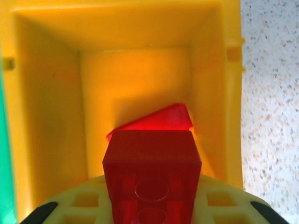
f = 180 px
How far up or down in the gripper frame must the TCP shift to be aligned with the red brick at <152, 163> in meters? 0.033 m up
